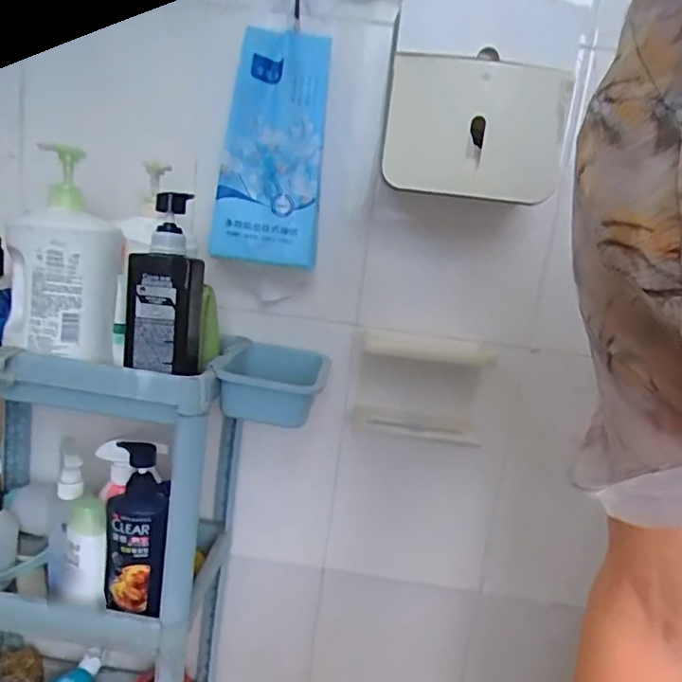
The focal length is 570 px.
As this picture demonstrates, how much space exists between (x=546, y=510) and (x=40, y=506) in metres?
0.740

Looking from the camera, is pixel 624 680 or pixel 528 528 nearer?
pixel 624 680

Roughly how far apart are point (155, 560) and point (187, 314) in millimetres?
304

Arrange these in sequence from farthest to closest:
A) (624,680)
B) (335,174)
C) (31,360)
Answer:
1. (335,174)
2. (31,360)
3. (624,680)

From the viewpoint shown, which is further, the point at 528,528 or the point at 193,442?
the point at 528,528

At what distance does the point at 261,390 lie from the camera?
0.622 meters

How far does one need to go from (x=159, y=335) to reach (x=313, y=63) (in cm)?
41.8

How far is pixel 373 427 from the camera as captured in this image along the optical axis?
79.4 centimetres

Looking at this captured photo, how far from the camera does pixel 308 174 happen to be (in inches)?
29.03

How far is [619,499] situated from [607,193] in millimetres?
152

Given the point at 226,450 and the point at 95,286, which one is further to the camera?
the point at 226,450

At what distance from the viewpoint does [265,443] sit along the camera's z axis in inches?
34.50

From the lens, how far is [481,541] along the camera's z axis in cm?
85.5

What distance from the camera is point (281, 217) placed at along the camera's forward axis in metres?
0.717

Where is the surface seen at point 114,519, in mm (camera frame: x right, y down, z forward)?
(-274, 215, 684)

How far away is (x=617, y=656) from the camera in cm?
32.8

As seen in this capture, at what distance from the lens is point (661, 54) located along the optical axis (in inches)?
7.48

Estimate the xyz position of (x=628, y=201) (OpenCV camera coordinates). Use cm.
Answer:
(10.1, -4.9, 20.0)

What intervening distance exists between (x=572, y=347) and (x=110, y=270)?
2.099 feet

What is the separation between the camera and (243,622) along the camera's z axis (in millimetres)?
891

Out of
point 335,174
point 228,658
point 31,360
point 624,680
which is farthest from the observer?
point 228,658

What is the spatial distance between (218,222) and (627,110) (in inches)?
22.92

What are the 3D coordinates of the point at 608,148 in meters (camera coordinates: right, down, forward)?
(0.101, -0.073, 0.213)
